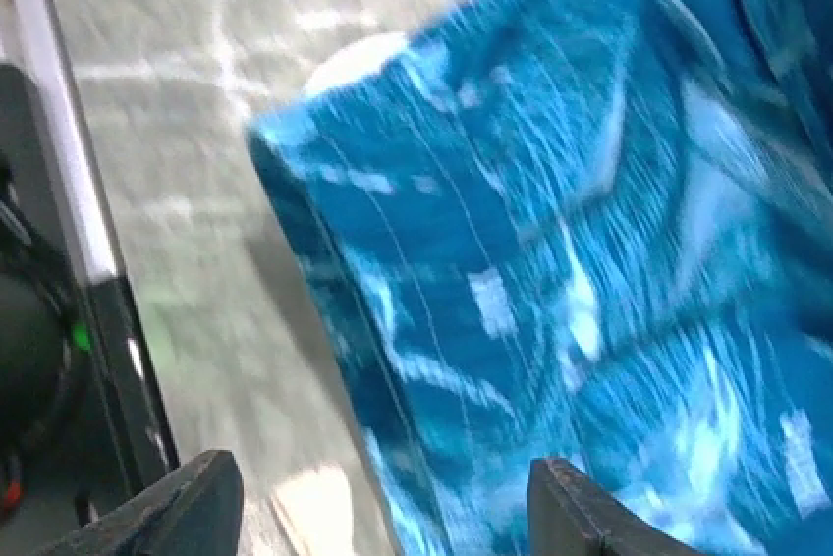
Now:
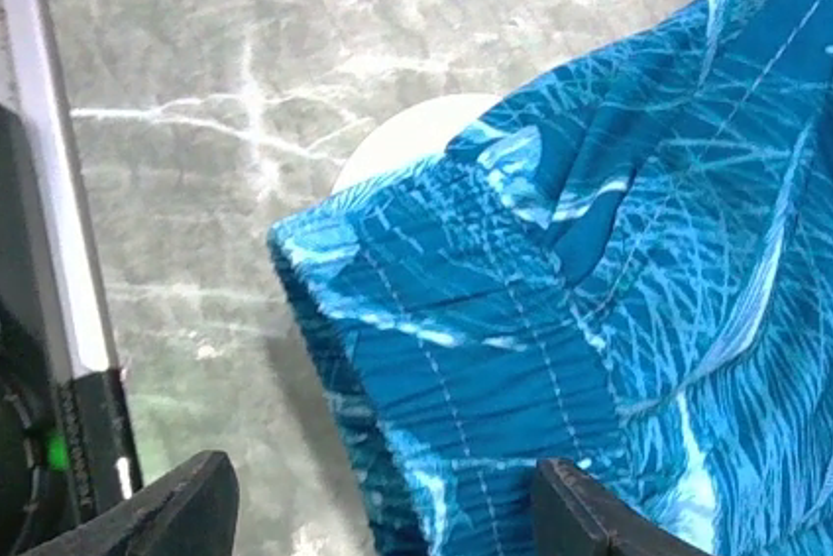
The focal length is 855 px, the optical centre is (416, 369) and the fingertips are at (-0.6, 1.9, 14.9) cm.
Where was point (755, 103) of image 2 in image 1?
[598, 6]
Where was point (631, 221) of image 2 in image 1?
[516, 99]
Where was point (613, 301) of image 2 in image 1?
[507, 155]
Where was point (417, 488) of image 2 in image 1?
[371, 296]
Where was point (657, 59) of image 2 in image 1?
out of view
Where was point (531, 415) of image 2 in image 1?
[452, 239]
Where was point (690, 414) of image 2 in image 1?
[570, 235]
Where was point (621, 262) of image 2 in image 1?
[511, 128]
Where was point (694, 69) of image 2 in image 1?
out of view
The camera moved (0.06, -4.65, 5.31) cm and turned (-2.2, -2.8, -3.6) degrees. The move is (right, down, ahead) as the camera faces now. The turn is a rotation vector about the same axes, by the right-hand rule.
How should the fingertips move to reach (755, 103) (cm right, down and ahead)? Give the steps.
Match in image 1: (598, 6)
Lens distortion: small
Without the rotation = (598, 6) rotated by (2.2, 2.8, 3.6) degrees = (670, -24)
Disparity in y = -24 − 103 = -127 px
Pixels from centre = -24 − 369 = -393 px
Depth = (focal length × move down − pixels from centre × move ahead) ÷ disparity = (855 × (-4.65) − (-393) × 5.31) ÷ (-127) = (-3975.75 − (-2086.83)) ÷ (-127) = -1888.92 ÷ (-127) = 14.9 cm
Right of the camera = (x − centre x) × depth ÷ focal length = (755 − 416) × 14.9 ÷ 855 = 5.9 cm
Down from the camera = (y − centre y) × depth ÷ focal length = (103 − 369) × 14.9 ÷ 855 = -4.6 cm
Offset = (right, down, depth) − fingertips = (5.9, -4.6, 14.9) − (-0.6, 1.9, 14.9) = (6.5, -6.5, 0.0) cm
Would the fingertips close on that exact spot? no
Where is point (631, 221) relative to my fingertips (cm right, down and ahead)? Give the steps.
Match in image 1: (516, 99)
Lens distortion: small
Without the rotation = (516, 99) rotated by (2.2, 2.8, 3.6) degrees = (578, 69)
Disparity in y = 69 − 221 = -152 px
Pixels from centre = 69 − 369 = -300 px
Depth = (focal length × move down − pixels from centre × move ahead) ÷ disparity = (855 × (-4.65) − (-300) × 5.31) ÷ (-152) = (-3975.75 − (-1593)) ÷ (-152) = -2382.75 ÷ (-152) = 15.7 cm
Right of the camera = (x − centre x) × depth ÷ focal length = (631 − 416) × 15.7 ÷ 855 = 3.9 cm
Down from the camera = (y − centre y) × depth ÷ focal length = (221 − 369) × 15.7 ÷ 855 = -2.7 cm
Offset = (right, down, depth) − fingertips = (3.9, -2.7, 15.7) − (-0.6, 1.9, 14.9) = (4.5, -4.6, 0.8) cm
Would the fingertips close on that exact spot? no
